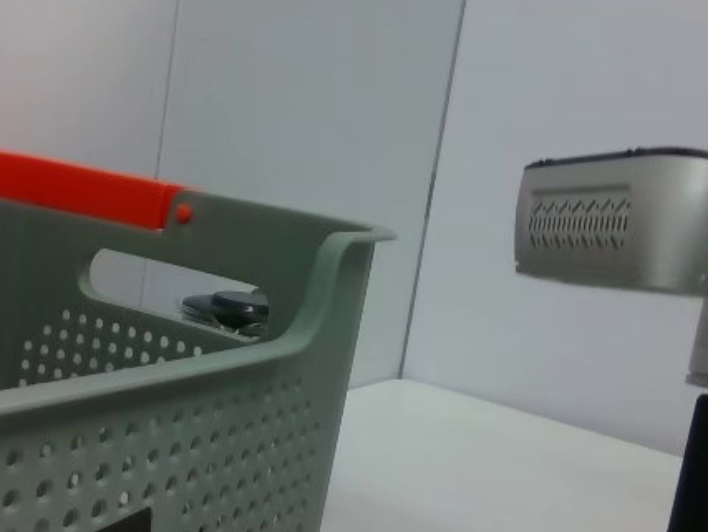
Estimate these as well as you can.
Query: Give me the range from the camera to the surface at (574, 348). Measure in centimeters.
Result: approximately 93.5 centimeters
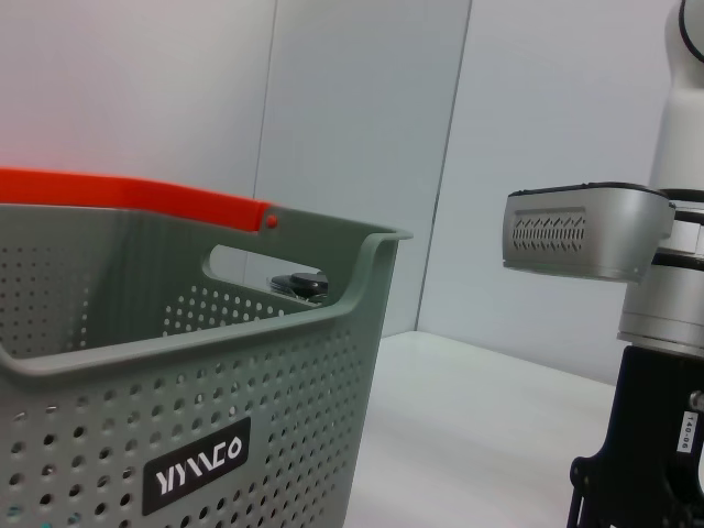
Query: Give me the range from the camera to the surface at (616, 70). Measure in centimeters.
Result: approximately 83.7 centimeters
